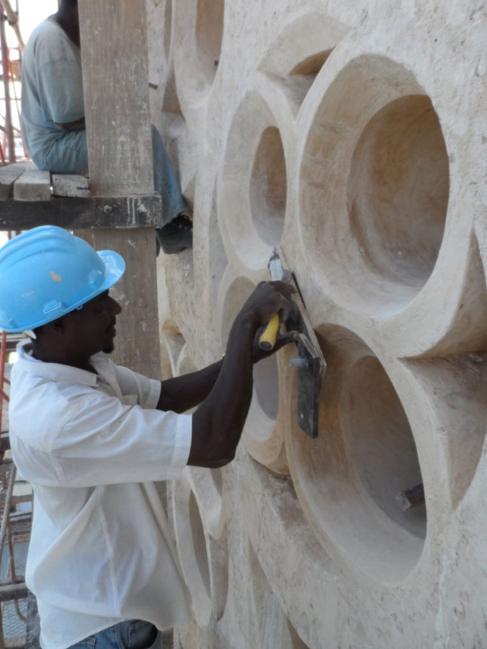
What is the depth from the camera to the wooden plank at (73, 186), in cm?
269.1
